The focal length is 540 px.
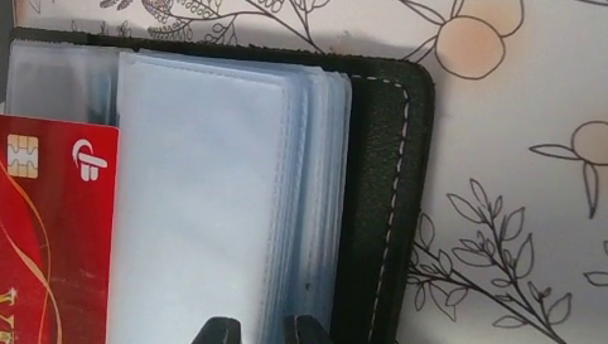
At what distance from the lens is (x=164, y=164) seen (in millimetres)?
114

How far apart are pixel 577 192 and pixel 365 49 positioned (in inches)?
1.57

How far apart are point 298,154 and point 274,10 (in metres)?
0.032

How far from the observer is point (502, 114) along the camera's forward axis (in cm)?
8.1

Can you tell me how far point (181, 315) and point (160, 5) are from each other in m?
0.074

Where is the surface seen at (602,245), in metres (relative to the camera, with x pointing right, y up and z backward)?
(0.039, -0.009, -0.074)

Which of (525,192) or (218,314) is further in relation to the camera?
(218,314)

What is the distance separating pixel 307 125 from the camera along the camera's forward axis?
0.303 ft

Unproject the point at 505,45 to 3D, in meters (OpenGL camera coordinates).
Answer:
(0.029, 0.018, -0.080)

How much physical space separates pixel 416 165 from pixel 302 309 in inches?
1.30

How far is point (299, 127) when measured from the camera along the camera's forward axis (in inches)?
3.64

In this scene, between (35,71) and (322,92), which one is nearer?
(322,92)

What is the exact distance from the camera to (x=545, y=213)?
0.256 ft

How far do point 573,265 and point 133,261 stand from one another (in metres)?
0.090

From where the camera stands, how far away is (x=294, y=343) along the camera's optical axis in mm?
83

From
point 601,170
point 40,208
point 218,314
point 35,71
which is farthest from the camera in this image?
point 35,71

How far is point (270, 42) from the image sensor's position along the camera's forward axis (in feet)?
0.354

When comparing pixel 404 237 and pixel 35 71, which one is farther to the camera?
pixel 35 71

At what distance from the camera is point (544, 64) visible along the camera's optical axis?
3.02 inches

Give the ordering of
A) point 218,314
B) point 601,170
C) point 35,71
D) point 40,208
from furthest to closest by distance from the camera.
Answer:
point 35,71 → point 40,208 → point 218,314 → point 601,170

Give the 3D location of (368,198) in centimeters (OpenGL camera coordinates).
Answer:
(1.1, -0.4, -9.2)

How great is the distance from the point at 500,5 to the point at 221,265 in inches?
2.62

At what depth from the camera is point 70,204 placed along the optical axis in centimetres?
13.2
